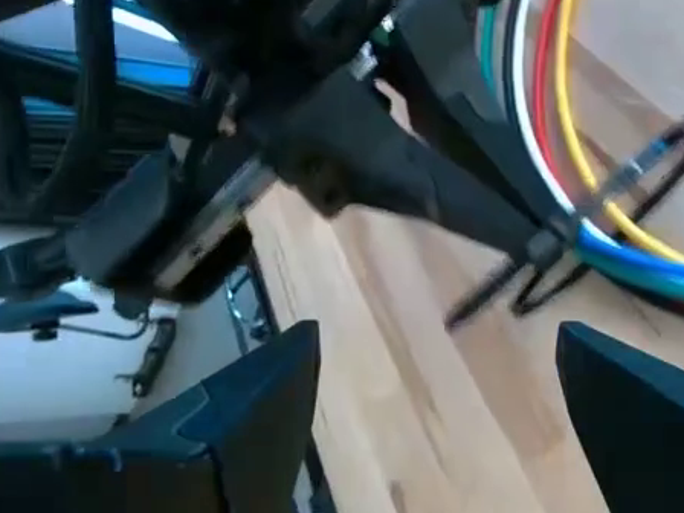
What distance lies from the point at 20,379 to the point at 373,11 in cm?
302.9

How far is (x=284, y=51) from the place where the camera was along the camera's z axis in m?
0.132

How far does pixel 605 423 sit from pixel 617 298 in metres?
0.108

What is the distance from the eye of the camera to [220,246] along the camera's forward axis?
17.1 centimetres

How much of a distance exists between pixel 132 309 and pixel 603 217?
16.6 cm

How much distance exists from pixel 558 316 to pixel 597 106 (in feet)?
0.282

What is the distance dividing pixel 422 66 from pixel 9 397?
10.034 feet

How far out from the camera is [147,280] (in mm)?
144

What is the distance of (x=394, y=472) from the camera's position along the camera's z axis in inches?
10.33

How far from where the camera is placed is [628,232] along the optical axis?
0.168 m

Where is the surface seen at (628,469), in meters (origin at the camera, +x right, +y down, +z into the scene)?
(0.046, 0.035, 0.075)

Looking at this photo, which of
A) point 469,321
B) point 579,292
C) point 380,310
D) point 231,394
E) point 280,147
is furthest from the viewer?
point 380,310

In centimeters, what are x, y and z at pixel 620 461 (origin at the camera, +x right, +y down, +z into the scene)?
(4.6, 3.4, 7.7)

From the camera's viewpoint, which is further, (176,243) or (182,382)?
(182,382)

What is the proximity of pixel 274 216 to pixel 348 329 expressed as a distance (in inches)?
5.70

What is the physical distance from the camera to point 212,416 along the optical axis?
65 millimetres

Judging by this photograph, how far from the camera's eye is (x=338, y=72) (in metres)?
0.124

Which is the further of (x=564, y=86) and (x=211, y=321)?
(x=211, y=321)

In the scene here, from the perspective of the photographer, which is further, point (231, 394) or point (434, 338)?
point (434, 338)

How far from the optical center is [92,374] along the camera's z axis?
9.060 feet

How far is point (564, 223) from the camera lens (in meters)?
0.125

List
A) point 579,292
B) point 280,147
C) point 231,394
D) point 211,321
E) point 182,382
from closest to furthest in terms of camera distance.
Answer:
point 231,394 → point 280,147 → point 579,292 → point 211,321 → point 182,382

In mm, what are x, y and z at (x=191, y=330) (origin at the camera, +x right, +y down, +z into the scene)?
(-740, 370, 2547)
